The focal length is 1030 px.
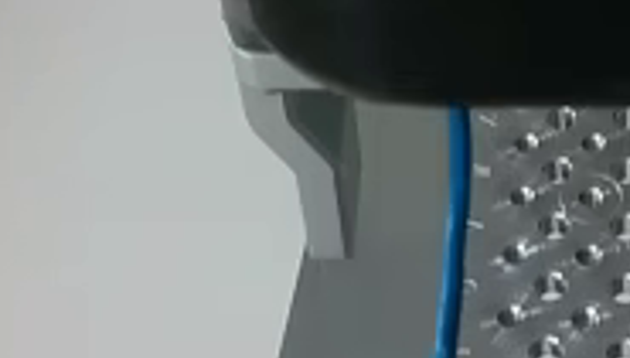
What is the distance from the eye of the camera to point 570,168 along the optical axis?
0.296 m

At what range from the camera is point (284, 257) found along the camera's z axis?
319mm

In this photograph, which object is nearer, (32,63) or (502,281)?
(502,281)

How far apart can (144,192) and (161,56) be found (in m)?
0.069

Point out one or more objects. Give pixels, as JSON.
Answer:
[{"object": "cable", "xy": [451, 305]}]

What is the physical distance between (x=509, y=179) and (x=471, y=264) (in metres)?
0.031

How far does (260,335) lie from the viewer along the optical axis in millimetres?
304

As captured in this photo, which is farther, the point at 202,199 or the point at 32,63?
the point at 32,63

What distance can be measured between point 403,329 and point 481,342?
22 mm

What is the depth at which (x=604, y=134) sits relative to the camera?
30.1cm

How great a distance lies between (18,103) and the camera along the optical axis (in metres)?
0.403

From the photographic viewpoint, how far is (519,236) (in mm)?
286

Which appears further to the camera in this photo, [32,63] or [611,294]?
[32,63]

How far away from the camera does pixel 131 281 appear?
0.331 metres

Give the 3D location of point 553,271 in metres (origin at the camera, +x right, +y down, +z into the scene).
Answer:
(0.065, 0.025, 0.277)

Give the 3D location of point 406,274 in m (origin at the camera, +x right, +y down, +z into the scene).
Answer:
(0.025, 0.027, 0.288)

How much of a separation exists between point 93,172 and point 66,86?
50 mm

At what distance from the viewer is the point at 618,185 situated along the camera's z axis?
0.288m
